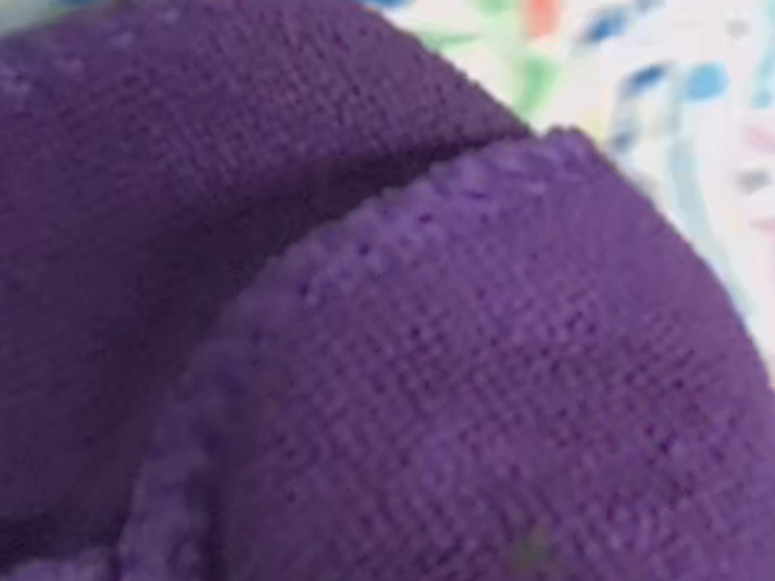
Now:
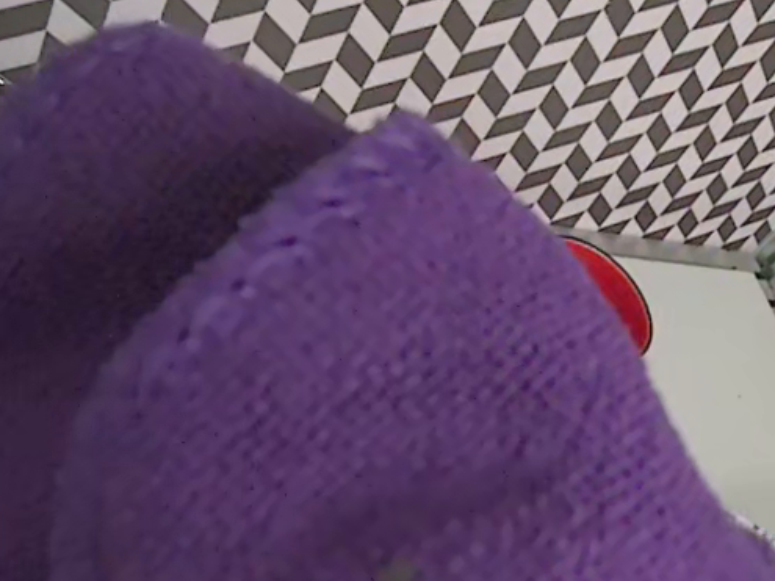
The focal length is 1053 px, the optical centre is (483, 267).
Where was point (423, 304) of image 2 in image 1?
moved
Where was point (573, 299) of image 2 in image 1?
moved
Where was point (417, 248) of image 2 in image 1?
moved
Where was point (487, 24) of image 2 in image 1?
hidden
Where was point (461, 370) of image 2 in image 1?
moved
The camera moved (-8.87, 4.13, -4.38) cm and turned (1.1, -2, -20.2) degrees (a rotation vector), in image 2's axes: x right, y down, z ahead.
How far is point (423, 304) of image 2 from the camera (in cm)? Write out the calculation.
Match in image 1: it moved, so can't triangulate
Depth ≈ 7.8 cm
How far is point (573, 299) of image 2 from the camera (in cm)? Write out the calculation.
Match in image 1: it moved, so can't triangulate
Depth ≈ 8.5 cm
